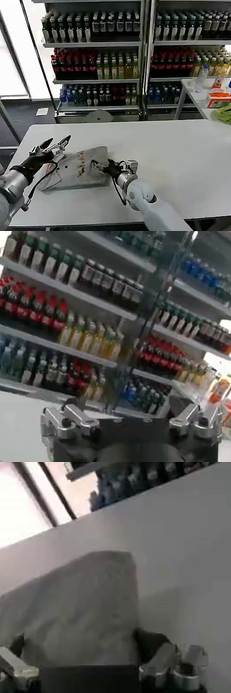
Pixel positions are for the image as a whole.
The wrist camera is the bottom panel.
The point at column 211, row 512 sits 13.2 in from the camera.
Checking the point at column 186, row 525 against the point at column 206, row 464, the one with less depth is the point at column 186, row 525.
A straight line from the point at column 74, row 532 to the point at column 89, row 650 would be 12.2 in long.
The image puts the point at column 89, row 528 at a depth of 18.4 in.
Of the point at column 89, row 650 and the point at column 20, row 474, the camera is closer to the point at column 89, row 650.
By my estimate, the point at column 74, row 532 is 19.1 in from the camera.
